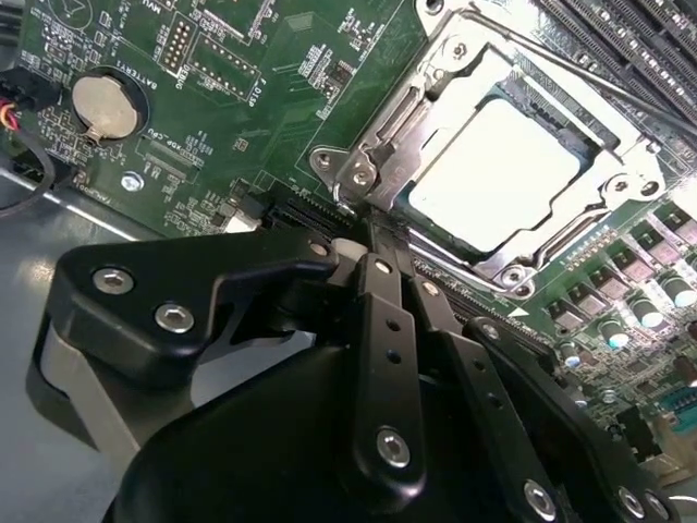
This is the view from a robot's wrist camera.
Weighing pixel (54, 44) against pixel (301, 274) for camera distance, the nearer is pixel (301, 274).
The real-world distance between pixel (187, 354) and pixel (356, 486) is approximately 1.3 inches.
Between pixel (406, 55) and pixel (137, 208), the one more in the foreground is pixel (406, 55).
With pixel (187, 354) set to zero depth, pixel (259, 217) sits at 2.8 inches.
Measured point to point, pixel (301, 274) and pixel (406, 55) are 2.8 inches apart.
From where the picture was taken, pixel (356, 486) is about 2.4 inches away.
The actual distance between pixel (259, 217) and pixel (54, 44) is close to 3.2 inches.
